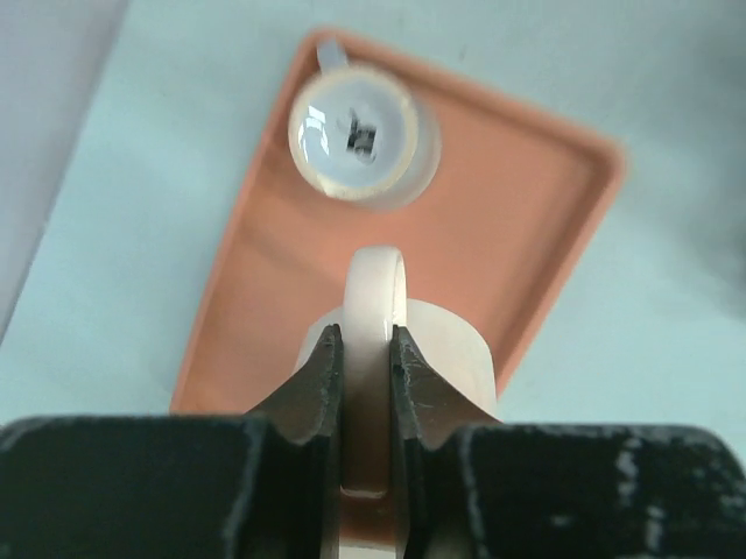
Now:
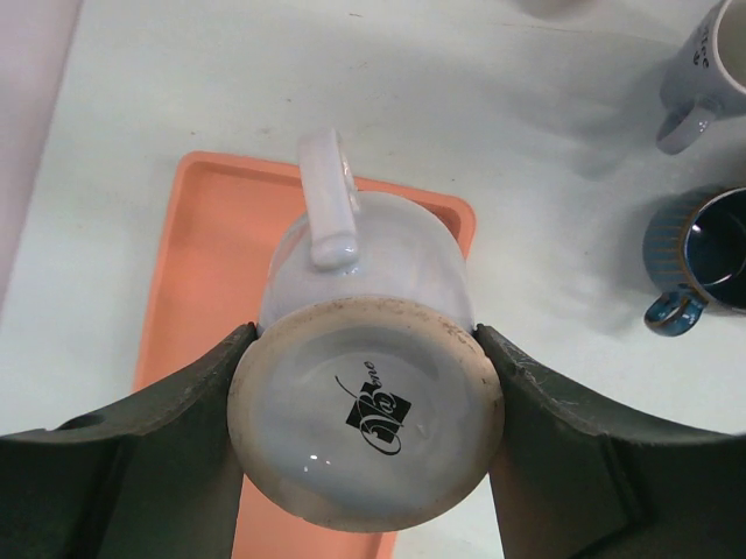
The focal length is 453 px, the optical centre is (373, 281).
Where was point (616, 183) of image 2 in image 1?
out of view
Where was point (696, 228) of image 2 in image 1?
out of view
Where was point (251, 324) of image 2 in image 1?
on the gripper
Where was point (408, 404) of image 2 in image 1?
moved
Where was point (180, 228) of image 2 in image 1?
[286, 117]
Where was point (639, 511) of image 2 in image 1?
on the gripper
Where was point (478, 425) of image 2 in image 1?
moved
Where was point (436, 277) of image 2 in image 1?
moved
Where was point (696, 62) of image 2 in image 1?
out of view
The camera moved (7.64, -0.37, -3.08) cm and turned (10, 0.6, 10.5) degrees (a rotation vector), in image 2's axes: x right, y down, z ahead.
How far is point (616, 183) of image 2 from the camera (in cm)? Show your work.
Same point in image 1: out of view, so can't triangulate
Depth ≈ 32.3 cm
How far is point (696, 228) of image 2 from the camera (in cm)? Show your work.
Same point in image 1: out of view, so can't triangulate
Depth ≈ 31.2 cm
